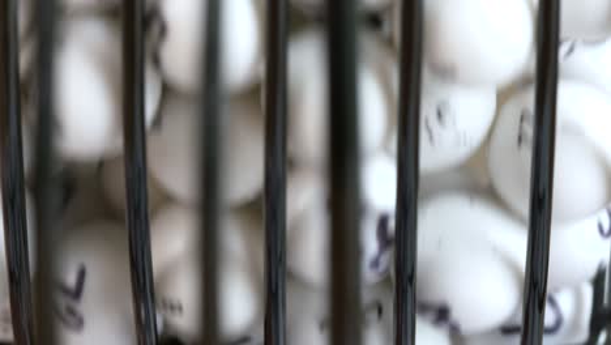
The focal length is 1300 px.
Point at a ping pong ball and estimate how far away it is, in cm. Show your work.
Pixel: (101, 88)
Endpoints: (93, 160), (94, 17)
Size in pixels = sqrt((94 - 93)**2 + (160 - 17)**2) = 143 px
Actual size ~ 4.0 cm
Depth = focal length * actual size / size in pixels = 1300 * 4.0 / 143 = 36.4 cm
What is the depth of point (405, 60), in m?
0.341
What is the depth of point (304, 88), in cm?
35.8
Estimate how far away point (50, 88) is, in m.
0.362
